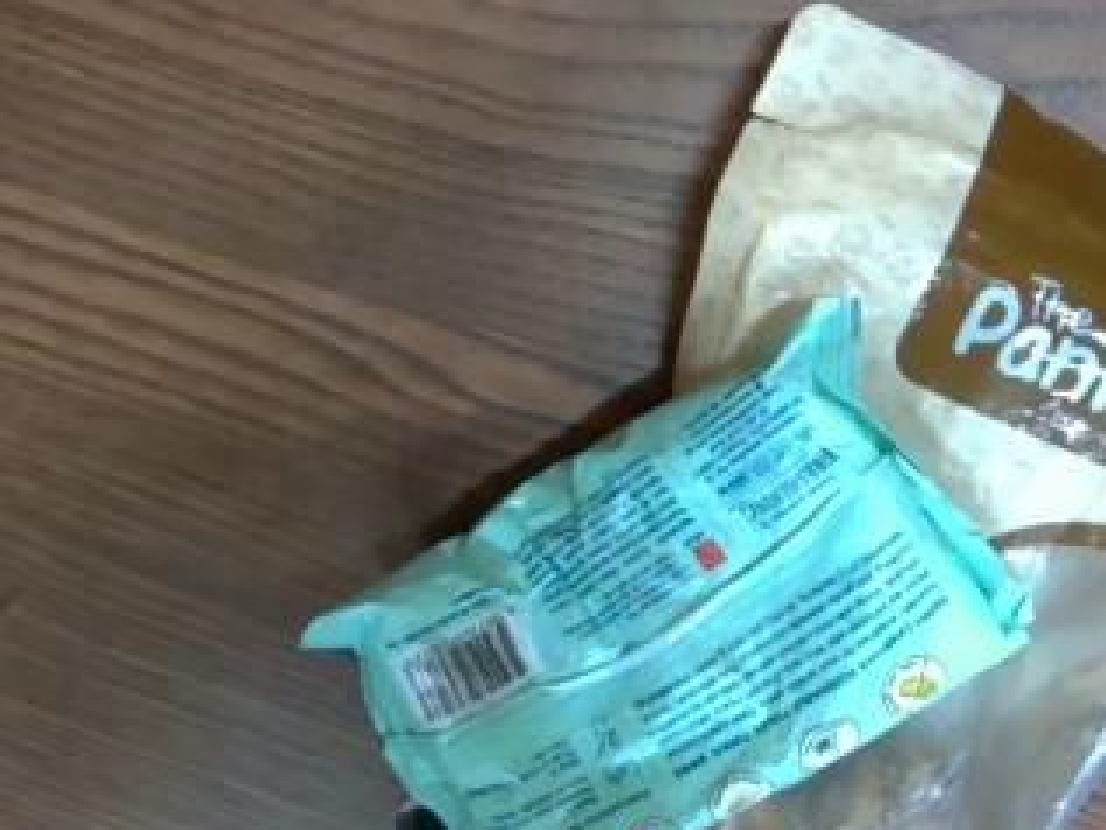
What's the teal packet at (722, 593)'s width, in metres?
0.074

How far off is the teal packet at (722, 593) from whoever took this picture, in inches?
8.4

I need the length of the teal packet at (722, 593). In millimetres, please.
114

